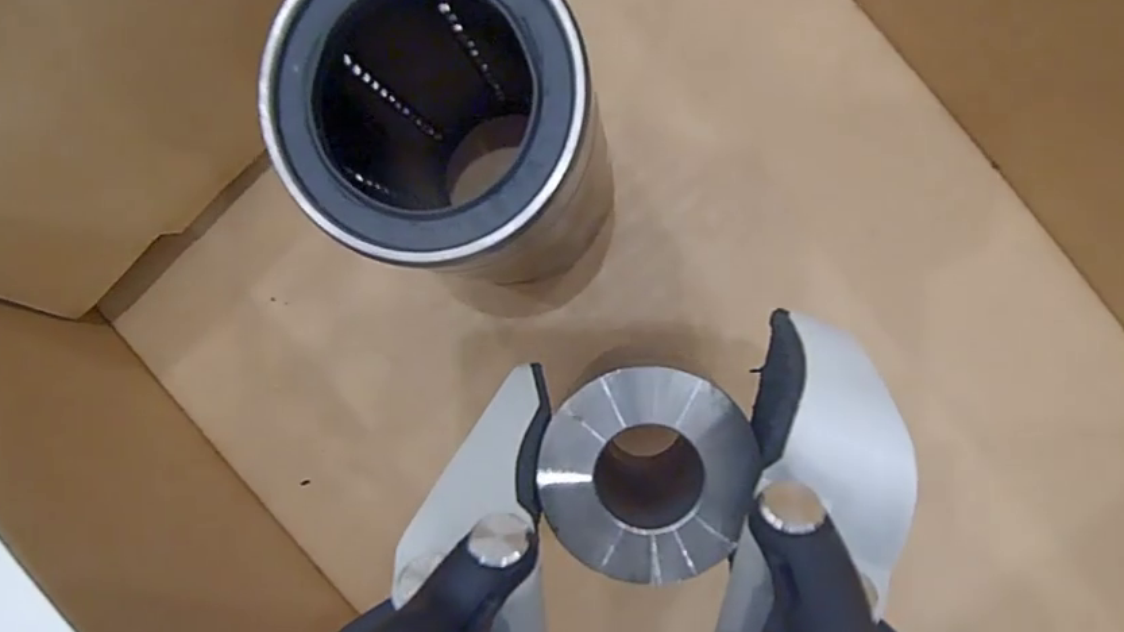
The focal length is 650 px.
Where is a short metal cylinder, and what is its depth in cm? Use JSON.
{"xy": [431, 124], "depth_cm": 13.9}
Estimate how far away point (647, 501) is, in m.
0.113
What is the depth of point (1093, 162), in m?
0.123
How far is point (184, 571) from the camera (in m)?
0.140
